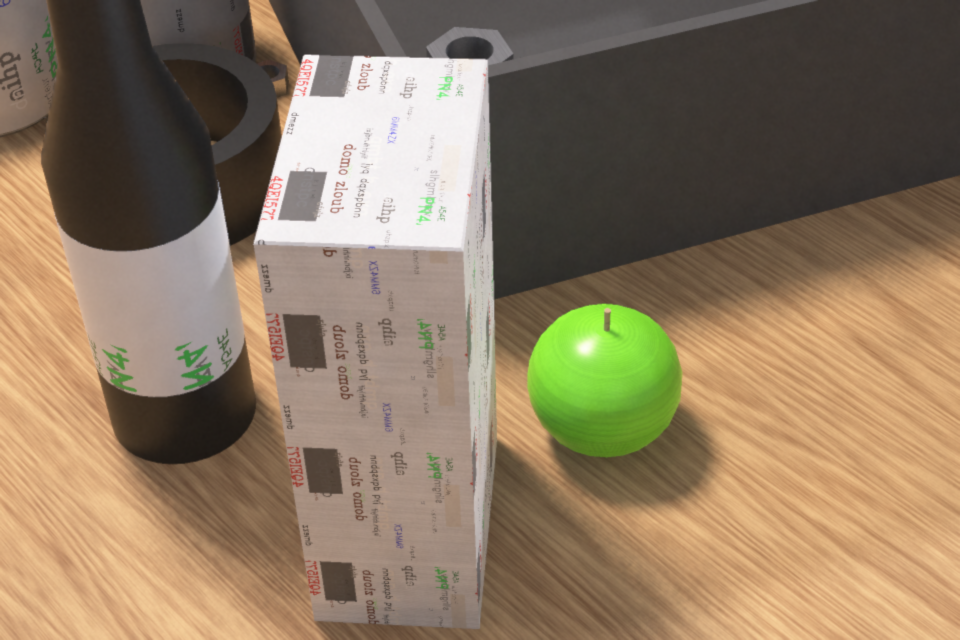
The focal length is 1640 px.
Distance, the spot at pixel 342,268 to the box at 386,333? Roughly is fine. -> 28 millimeters
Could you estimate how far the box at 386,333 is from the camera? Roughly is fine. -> 494 millimeters
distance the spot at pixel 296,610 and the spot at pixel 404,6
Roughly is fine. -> 395 millimeters
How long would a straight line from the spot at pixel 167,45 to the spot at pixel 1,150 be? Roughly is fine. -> 101 millimeters
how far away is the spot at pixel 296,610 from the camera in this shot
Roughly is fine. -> 606 millimeters
